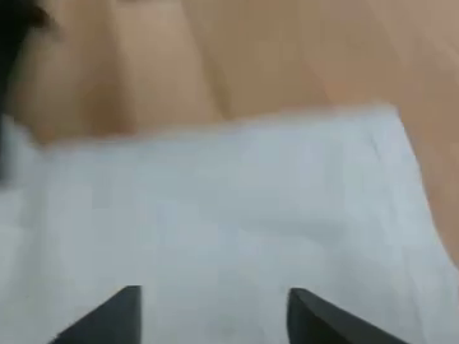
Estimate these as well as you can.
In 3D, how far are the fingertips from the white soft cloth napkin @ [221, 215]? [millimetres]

Roughly 70 mm.

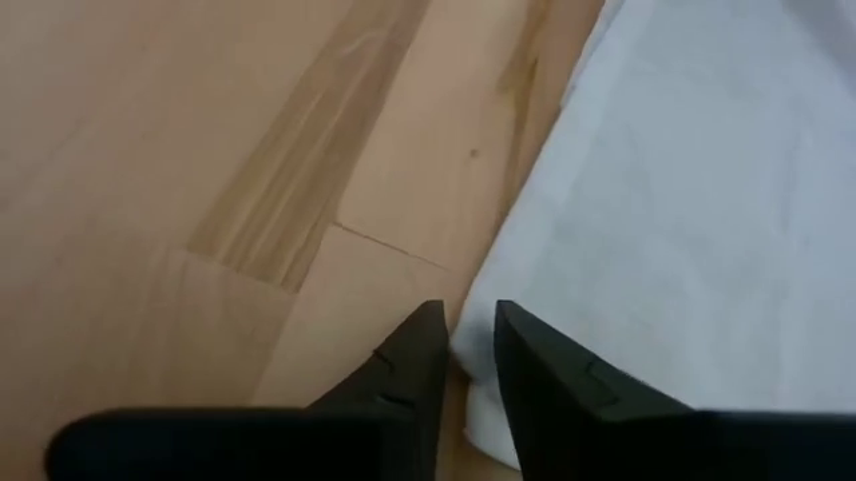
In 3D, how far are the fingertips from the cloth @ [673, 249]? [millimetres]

Roughly 78 mm.

